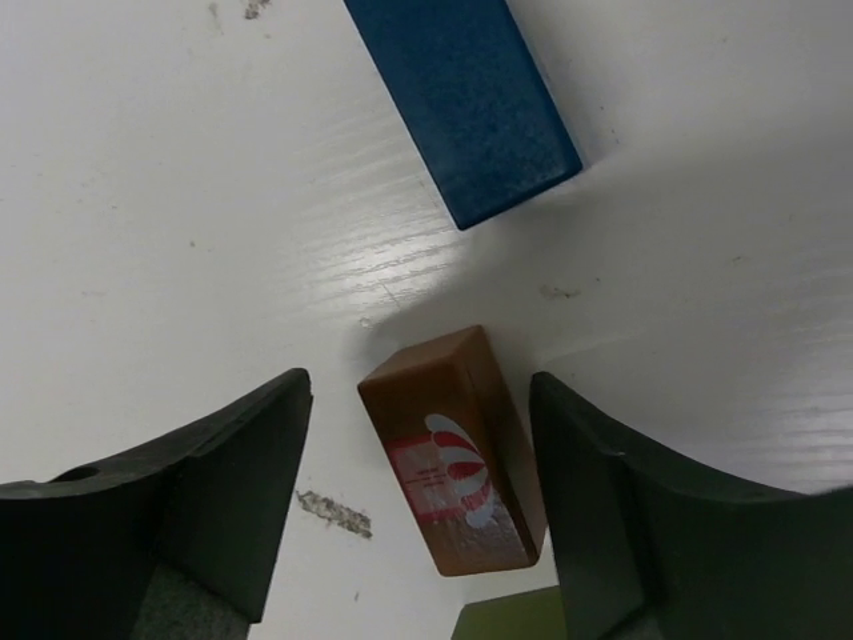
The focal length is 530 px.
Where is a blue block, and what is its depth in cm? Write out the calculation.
Pixel: (455, 63)
Opposite edges: (403, 116), (529, 53)
Apparent size = √((529 − 403)² + (116 − 53)²) = 141 px
Real size ≈ 2.9 cm
Distance from the camera = focal length × real size / apparent size = 530 × 2.9 / 141 = 10.9 cm
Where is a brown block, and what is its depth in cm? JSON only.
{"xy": [436, 400], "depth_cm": 12.7}
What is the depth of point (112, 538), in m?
0.061
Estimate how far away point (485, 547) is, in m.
0.135
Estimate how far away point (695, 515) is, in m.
0.053
